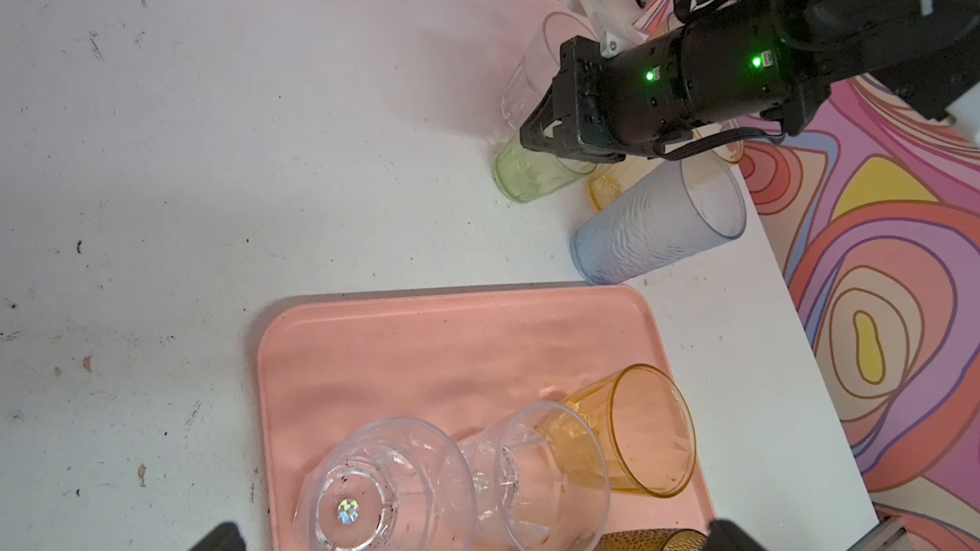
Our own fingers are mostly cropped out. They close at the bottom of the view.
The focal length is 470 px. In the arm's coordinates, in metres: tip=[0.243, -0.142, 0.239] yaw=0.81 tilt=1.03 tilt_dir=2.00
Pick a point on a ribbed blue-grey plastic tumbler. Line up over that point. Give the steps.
Ribbed blue-grey plastic tumbler: at (682, 211)
Spot straight below the gripper: (269, 536)
Gap right in the image ~ 0.244 m
Gap up in the image ~ 0.210 m
Image right, in the arm's axes = (cos(yaw), sin(yaw)) = (cos(0.81), sin(0.81)) = (0.689, 0.724)
Image up, in the arm's axes = (-sin(yaw), cos(yaw)) = (-0.724, 0.689)
Move = gap right * image right + gap up * image up = 0.244 * (0.689, 0.724) + 0.210 * (-0.724, 0.689) = (0.016, 0.321) m
Goal = tip + move = (0.243, -0.142) + (0.016, 0.321) = (0.259, 0.179) m
Length of the move = sqrt(0.016**2 + 0.321**2) = 0.321 m
Already lined up (within 0.02 m)? 0.321 >= 0.02, so no
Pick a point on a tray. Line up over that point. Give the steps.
Tray: at (449, 359)
Spot straight below the gripper: (269, 536)
Gap right in the image ~ 0.111 m
Gap up in the image ~ 0.113 m
Image right, in the arm's axes = (cos(yaw), sin(yaw)) = (cos(0.81), sin(0.81)) = (0.689, 0.724)
Image up, in the arm's axes = (-sin(yaw), cos(yaw)) = (-0.724, 0.689)
Move = gap right * image right + gap up * image up = 0.111 * (0.689, 0.724) + 0.113 * (-0.724, 0.689) = (-0.005, 0.158) m
Goal = tip + move = (0.243, -0.142) + (-0.005, 0.158) = (0.238, 0.016) m
Length of the move = sqrt((-0.005)**2 + 0.158**2) = 0.158 m
Already lined up (within 0.02 m)? 0.158 >= 0.02, so no
